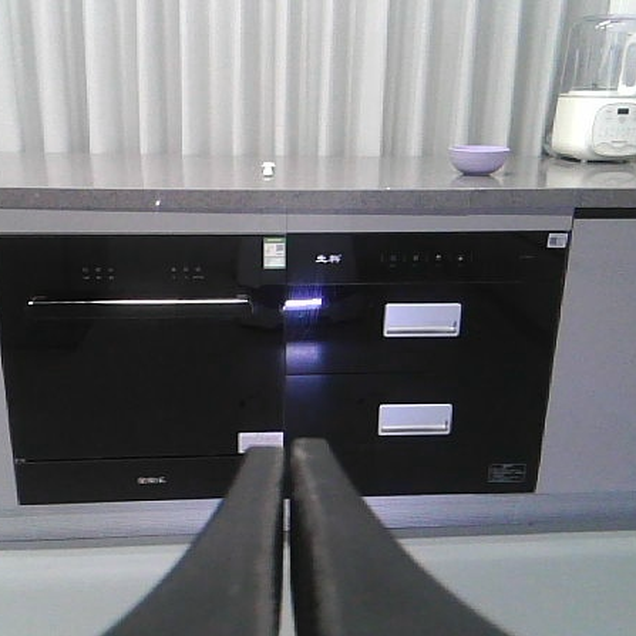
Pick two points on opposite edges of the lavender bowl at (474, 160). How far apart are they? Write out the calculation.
True span ≈ 11.4 cm
Edge pixels: (451, 160), (505, 160)
Span in the image = 505 − 451 = 54 px
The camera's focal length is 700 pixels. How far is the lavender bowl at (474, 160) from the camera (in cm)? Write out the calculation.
Depth = focal length × true span / span in the image = 700 × 11.4 / 54 = 147.8 cm
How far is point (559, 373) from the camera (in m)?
1.541
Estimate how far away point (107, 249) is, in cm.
139.9
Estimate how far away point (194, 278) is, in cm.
142.1
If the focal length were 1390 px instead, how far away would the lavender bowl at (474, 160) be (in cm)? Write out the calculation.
Depth = focal length × true span / span in the image = 1390 × 11.4 / 54 = 293.4 cm
